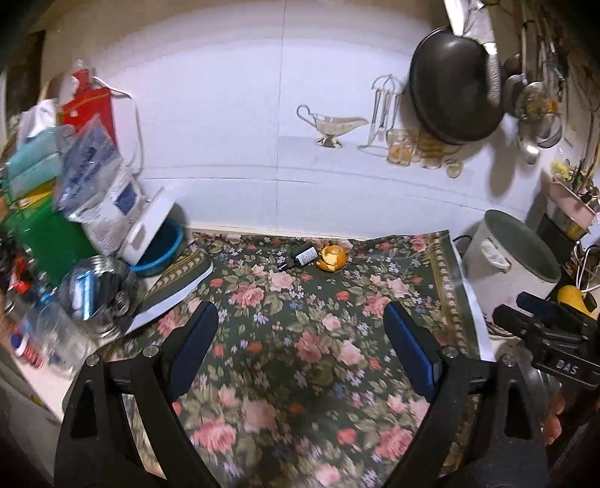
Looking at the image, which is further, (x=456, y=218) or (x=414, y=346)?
(x=456, y=218)

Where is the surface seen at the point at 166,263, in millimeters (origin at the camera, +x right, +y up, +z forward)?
(-300, -46, 452)

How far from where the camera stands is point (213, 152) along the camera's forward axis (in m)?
0.431

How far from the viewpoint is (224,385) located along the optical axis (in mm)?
300

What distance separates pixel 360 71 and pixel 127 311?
2.020 feet

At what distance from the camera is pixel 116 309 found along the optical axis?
327 mm

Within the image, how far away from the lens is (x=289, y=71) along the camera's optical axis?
0.325 metres

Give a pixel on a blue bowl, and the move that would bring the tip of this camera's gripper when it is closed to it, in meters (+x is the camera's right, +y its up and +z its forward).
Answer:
(158, 248), offset (-0.328, 0.023, 0.328)

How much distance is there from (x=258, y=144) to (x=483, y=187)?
1.755ft

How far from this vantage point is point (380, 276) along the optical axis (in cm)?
50.8

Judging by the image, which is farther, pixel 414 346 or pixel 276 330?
pixel 276 330

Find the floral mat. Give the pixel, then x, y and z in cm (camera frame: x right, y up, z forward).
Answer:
[300,338], at (0.0, -16.6, 38.1)

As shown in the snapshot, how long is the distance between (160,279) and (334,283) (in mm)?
377

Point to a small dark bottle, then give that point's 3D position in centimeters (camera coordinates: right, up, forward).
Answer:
[300,257], at (0.0, -3.1, 49.3)

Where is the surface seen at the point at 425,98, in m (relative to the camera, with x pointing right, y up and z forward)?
(0.207, 0.238, 0.286)

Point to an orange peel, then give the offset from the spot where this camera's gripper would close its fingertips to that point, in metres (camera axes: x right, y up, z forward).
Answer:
(331, 257), offset (0.067, 0.003, 0.374)

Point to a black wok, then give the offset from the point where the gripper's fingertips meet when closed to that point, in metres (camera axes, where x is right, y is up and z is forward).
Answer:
[454,90], offset (0.250, 0.283, 0.121)

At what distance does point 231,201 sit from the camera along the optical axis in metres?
0.505

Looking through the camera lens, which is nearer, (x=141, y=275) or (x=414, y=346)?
(x=414, y=346)

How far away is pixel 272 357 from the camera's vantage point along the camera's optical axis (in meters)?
0.349

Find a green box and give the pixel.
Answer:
(49, 240)

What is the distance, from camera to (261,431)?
0.248m

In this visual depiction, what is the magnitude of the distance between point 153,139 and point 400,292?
2.143 feet
